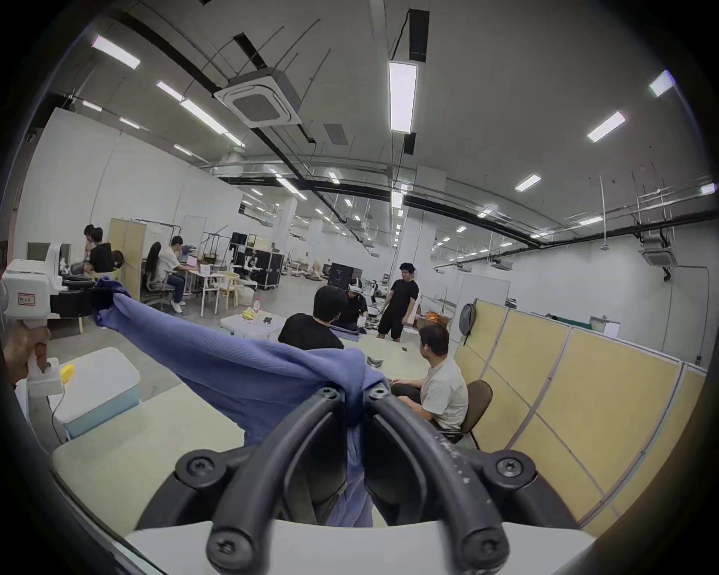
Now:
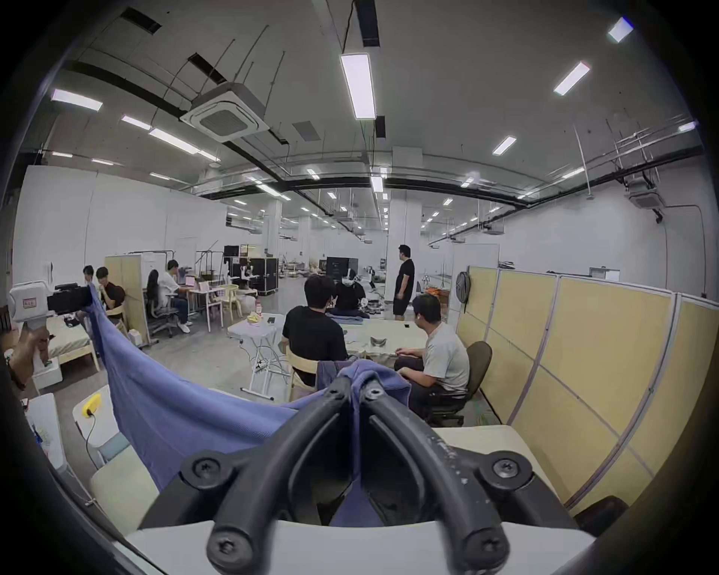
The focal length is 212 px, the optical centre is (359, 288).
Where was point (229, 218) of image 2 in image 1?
[243, 205]
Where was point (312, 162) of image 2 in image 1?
[336, 166]
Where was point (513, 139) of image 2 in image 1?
[538, 178]
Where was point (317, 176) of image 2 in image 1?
[337, 181]
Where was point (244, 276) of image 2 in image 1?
[247, 267]
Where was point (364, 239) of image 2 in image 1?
[372, 251]
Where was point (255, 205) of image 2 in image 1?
[271, 198]
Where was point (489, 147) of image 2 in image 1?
[512, 182]
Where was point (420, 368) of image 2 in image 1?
[418, 401]
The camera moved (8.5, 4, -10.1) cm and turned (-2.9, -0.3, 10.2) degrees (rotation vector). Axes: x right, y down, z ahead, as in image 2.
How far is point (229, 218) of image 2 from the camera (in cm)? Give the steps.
Same point in image 1: (243, 205)
Lens distortion: too large to triangulate
Depth by eye ≈ 680.9 cm
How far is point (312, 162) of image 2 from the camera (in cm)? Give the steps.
Same point in image 1: (336, 166)
Lens distortion: too large to triangulate
Depth by eye ≈ 576.9 cm
